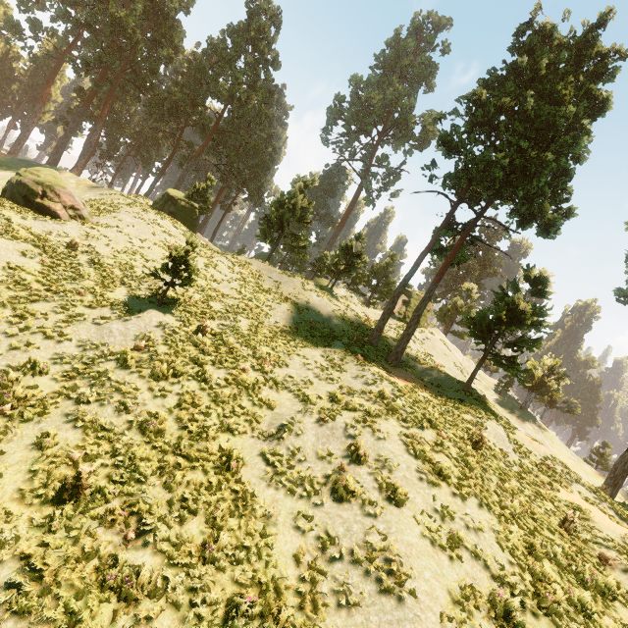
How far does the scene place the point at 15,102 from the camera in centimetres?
6122

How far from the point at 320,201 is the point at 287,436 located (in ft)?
213

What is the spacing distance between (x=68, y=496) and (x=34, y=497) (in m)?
0.73

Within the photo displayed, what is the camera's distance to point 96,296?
14617 mm

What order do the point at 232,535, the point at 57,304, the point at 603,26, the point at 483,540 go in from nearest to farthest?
the point at 232,535, the point at 483,540, the point at 57,304, the point at 603,26

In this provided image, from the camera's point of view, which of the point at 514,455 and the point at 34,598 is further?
the point at 514,455

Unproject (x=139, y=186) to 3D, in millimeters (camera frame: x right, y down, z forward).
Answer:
(-36644, -26735, 66062)

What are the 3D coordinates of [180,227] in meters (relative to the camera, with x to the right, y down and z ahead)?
(-11.54, -7.48, 27.05)

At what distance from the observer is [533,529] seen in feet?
33.1

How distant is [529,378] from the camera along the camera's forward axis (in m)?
37.8

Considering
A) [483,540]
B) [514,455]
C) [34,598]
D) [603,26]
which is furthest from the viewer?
[603,26]

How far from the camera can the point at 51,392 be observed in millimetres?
9883

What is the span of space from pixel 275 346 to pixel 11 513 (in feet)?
34.8

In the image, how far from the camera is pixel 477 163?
2017cm

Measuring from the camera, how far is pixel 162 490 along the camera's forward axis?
25.4ft

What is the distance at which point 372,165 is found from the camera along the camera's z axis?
204 ft

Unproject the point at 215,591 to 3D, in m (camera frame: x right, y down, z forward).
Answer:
(-1.90, 5.35, 6.06)

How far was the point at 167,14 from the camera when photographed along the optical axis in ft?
136

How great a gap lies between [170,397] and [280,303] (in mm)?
11079

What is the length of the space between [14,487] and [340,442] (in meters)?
8.32

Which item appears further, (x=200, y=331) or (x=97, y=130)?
(x=97, y=130)

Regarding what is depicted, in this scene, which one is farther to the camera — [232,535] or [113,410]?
[113,410]

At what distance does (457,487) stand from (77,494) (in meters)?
10.2
